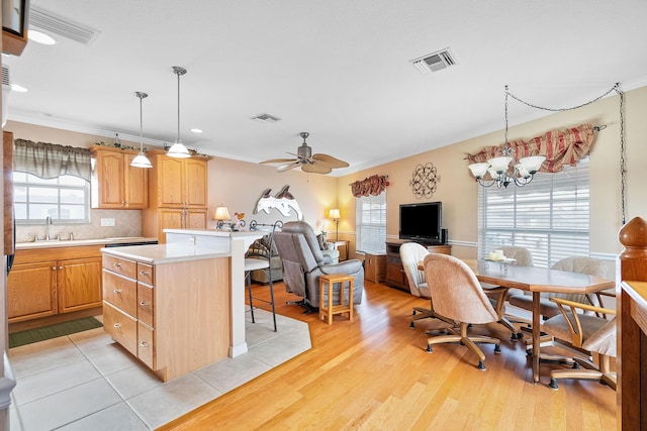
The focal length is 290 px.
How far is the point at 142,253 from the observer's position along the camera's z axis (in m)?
2.42

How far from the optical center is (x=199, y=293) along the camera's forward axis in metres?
2.38

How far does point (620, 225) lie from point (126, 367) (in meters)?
4.98

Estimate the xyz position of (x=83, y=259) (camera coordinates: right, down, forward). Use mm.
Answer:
(-2955, 547, 3598)

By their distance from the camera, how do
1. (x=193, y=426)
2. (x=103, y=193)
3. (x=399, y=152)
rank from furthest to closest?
1. (x=399, y=152)
2. (x=103, y=193)
3. (x=193, y=426)

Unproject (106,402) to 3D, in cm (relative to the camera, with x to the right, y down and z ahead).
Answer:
(-146, 126, 197)

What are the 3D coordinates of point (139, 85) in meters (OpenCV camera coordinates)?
(-1.85, -1.31, 2.93)

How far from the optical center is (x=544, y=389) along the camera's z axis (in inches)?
84.9

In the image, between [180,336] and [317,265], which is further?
[317,265]

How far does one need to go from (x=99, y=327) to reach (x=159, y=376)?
1.69m

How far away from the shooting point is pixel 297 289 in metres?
3.90

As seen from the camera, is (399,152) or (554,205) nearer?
(554,205)

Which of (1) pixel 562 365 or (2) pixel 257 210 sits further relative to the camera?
(2) pixel 257 210

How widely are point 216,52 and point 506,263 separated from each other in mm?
3530

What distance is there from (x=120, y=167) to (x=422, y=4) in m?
4.32

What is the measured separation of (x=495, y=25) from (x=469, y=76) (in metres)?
0.73

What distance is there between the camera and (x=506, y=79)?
2.84 m

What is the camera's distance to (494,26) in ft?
6.80

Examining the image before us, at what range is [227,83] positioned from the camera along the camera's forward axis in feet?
9.57

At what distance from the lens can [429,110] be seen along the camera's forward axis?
12.0 feet

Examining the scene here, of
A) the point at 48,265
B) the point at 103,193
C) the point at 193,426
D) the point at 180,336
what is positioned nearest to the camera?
the point at 193,426

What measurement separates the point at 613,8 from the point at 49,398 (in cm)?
462

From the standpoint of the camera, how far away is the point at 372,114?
379 cm
